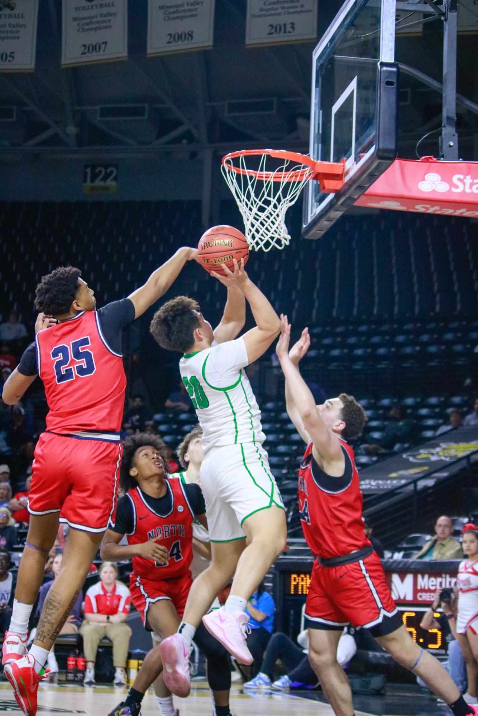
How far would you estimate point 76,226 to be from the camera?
68.6 feet

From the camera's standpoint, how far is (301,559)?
923cm

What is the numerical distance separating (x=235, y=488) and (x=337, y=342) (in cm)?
1221

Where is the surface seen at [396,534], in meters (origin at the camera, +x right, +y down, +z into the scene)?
(2.31, 2.60, 12.02)

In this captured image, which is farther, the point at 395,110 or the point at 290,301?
the point at 290,301

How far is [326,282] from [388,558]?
9.81 meters

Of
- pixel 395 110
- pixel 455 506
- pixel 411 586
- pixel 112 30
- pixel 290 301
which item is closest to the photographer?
pixel 395 110

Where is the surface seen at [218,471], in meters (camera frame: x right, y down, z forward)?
(-0.12, 0.67, 4.83)

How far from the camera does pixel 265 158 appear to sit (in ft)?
22.4

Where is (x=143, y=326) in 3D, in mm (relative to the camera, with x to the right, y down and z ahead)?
(-2176, -729, 18703)

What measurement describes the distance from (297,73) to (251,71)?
127cm

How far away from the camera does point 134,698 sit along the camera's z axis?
5305 mm

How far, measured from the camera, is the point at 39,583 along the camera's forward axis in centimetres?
466

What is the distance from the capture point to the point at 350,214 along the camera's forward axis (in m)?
20.2

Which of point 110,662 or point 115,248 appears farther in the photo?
point 115,248

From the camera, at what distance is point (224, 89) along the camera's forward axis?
62.3 ft

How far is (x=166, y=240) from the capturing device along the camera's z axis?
20.4m

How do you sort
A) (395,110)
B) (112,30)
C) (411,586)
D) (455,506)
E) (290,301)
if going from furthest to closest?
1. (290,301)
2. (112,30)
3. (455,506)
4. (411,586)
5. (395,110)

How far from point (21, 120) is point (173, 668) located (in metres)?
18.0

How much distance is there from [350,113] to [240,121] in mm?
13884

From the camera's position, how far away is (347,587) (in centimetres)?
486

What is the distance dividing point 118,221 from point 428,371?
30.5 ft

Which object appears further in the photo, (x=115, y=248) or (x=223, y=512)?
(x=115, y=248)
